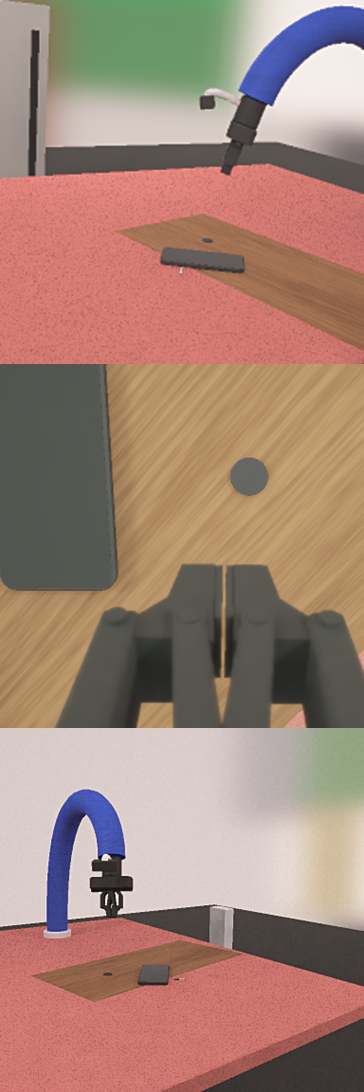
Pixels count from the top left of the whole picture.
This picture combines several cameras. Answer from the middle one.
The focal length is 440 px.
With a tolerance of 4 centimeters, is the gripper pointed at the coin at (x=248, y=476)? Yes
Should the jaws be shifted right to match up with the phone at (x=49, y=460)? No
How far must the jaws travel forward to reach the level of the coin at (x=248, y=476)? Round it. Estimated 13 centimeters.
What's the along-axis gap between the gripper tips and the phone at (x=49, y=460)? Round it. 14 centimeters more.
